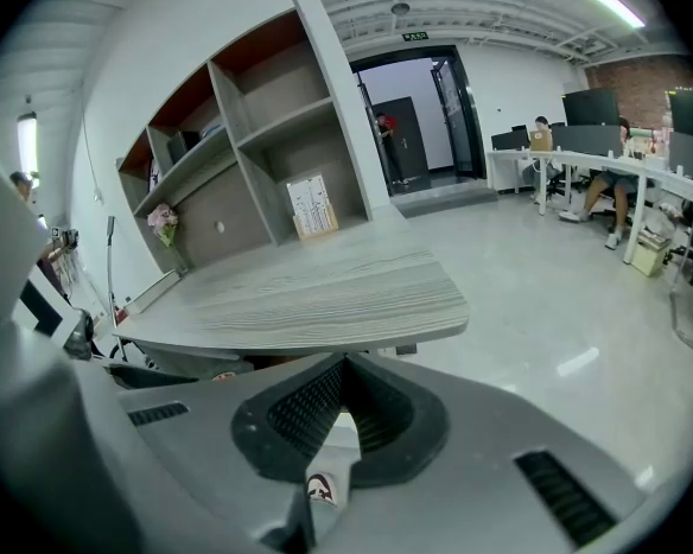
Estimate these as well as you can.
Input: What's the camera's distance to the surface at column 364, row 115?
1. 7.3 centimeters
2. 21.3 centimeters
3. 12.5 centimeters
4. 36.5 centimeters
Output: 4
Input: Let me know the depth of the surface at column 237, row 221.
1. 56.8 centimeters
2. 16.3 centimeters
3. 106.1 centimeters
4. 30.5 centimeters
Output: 1
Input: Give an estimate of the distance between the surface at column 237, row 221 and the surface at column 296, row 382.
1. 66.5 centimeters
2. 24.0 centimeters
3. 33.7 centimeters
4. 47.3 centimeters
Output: 1
